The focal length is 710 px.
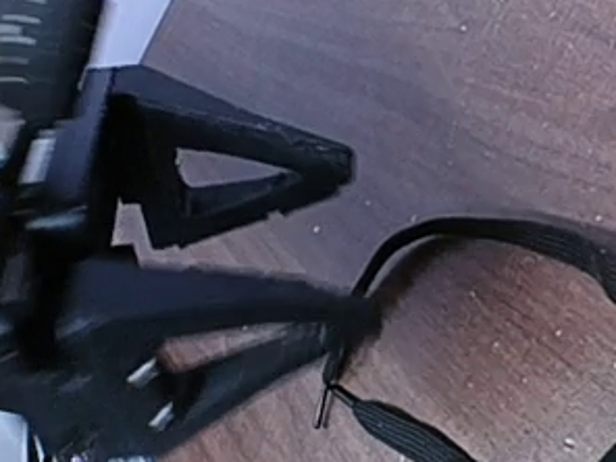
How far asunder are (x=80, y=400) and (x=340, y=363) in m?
0.125

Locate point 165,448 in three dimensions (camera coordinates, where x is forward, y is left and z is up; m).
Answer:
(0.186, 0.040, -0.059)

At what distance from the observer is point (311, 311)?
0.171 meters

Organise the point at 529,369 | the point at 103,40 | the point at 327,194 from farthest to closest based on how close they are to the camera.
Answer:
the point at 103,40
the point at 327,194
the point at 529,369

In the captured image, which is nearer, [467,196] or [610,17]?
[610,17]

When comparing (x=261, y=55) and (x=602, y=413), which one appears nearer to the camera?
(x=602, y=413)

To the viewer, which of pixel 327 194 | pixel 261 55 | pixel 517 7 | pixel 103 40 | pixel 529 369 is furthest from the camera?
pixel 103 40

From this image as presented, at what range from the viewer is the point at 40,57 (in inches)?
5.23

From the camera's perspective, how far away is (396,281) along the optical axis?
0.260m

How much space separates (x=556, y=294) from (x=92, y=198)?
13.6cm

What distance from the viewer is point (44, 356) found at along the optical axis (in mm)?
164

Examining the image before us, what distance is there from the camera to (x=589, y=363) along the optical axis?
0.187 m

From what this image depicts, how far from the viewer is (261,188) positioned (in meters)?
0.231

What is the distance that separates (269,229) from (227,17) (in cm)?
18.7

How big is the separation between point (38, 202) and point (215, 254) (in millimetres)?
201

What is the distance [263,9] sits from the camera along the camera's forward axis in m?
0.414

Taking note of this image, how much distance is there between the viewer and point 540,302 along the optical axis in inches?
8.14

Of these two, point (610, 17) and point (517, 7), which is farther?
point (517, 7)

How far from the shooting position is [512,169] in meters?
0.230

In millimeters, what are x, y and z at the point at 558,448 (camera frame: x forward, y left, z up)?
(187, -71, -63)

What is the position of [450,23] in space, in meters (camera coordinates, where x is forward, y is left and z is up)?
(0.276, -0.057, 0.085)

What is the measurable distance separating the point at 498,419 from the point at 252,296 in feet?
0.307

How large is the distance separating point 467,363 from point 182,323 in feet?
0.348
